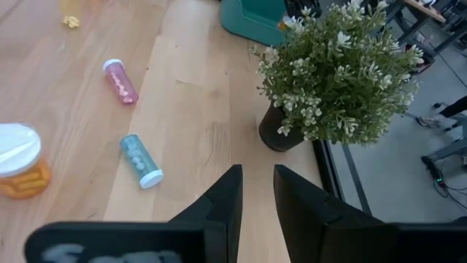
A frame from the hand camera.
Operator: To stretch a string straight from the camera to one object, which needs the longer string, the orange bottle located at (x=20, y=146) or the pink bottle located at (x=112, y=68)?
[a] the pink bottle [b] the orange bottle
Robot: [a]
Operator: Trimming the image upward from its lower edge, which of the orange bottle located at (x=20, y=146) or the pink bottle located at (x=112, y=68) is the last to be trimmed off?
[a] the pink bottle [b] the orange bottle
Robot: [a]
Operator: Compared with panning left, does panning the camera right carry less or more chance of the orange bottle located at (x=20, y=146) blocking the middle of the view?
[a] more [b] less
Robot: [b]
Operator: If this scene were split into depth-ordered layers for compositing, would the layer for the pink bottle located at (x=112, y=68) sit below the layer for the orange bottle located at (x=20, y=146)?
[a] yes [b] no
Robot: [a]
